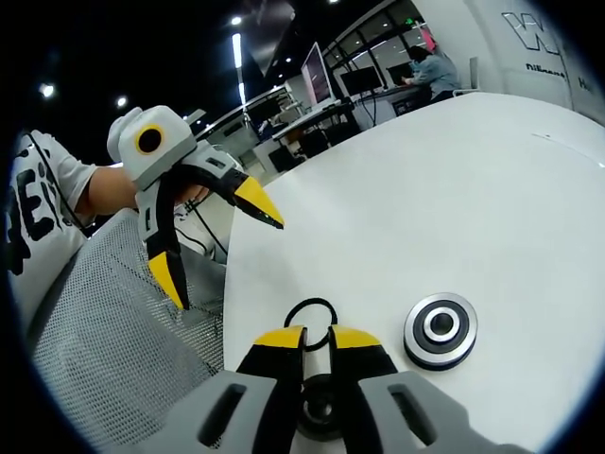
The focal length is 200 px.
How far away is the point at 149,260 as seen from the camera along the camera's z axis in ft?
0.39

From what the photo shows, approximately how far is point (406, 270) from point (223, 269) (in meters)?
0.25

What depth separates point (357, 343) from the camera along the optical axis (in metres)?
0.09

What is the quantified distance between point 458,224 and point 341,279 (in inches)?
4.45

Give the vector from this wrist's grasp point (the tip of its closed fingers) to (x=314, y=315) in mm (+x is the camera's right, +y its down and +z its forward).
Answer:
(-2, 2, 18)

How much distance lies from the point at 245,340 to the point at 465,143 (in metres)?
0.40

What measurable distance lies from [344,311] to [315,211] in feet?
0.54

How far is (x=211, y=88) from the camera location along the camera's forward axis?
2.85 metres

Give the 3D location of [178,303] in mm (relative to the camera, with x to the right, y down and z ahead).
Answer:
(-96, 51, 113)

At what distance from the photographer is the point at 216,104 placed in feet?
11.53

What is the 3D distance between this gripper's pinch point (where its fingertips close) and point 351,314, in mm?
24

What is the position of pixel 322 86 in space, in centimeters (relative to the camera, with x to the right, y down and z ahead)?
(3.8, -51.5, 57.1)

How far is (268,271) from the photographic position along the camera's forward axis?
0.701 feet

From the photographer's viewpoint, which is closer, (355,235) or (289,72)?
(355,235)

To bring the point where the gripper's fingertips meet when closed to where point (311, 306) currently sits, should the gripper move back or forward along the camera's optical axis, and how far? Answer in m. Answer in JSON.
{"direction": "forward", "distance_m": 0.025}

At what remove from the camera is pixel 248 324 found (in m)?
0.16

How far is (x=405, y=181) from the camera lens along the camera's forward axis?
229mm

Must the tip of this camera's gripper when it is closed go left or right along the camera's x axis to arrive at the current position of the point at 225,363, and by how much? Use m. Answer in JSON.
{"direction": "left", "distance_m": 0.080}

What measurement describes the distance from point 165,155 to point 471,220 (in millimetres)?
278

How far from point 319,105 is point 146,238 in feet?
2.53

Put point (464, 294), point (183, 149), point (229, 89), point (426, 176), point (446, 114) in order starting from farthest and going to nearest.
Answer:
point (229, 89), point (446, 114), point (426, 176), point (183, 149), point (464, 294)

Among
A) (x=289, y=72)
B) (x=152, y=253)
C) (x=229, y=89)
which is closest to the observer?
(x=152, y=253)

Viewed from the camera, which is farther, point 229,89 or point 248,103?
point 248,103

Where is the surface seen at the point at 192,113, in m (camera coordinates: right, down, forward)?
(-2.619, -2.605, 3.215)

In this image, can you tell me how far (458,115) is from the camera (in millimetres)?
344

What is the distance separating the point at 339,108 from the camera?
1.987 ft

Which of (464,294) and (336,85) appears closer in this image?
(464,294)
